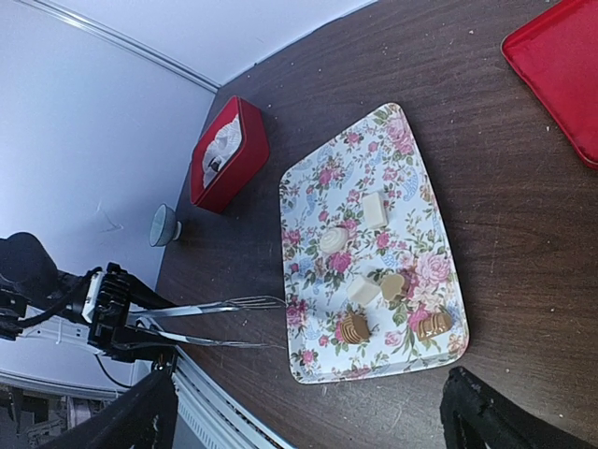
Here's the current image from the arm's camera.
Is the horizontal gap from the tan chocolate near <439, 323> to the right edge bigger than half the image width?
No
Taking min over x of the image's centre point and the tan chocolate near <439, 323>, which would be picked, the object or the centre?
The centre
